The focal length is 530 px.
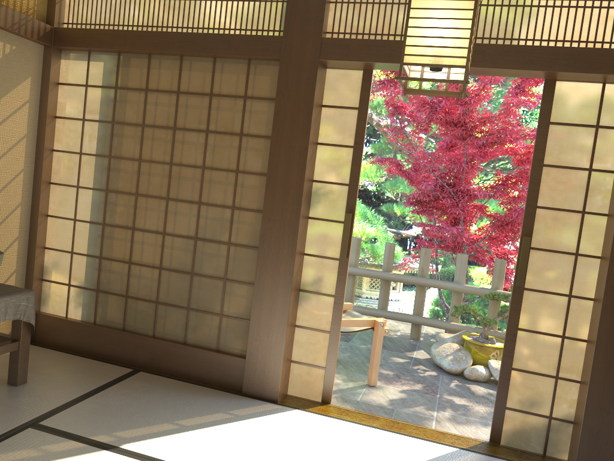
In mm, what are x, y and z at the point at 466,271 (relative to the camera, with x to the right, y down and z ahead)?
(1751, 452, 5848)

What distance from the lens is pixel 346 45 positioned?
328 cm

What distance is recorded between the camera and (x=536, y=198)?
3179 mm

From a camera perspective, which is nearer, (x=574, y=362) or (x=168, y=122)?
(x=574, y=362)

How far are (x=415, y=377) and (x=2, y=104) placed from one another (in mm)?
3861

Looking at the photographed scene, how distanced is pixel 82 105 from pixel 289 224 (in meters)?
1.87

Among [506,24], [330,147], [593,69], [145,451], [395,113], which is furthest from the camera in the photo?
[395,113]

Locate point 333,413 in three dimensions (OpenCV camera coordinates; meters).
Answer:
(0.17, 1.19, 3.46)

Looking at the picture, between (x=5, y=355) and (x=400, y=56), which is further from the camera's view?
(x=5, y=355)

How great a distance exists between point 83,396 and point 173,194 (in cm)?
143

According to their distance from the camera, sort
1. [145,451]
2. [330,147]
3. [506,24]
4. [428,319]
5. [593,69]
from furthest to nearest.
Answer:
[428,319] > [330,147] > [506,24] > [593,69] > [145,451]

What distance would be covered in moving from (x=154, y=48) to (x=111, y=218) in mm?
1255

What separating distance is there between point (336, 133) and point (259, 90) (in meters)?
0.58

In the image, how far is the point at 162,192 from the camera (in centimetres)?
379

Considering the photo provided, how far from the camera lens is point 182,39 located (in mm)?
3597

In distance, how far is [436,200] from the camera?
630 centimetres

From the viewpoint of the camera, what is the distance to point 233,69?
142 inches

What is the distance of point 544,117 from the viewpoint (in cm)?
315

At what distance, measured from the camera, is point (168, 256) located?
12.4ft

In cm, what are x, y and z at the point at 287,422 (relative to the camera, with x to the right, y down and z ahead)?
(-12, 116, 321)

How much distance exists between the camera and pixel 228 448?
2.82m

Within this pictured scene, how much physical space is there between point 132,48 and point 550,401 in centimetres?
357

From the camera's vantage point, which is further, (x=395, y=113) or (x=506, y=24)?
(x=395, y=113)
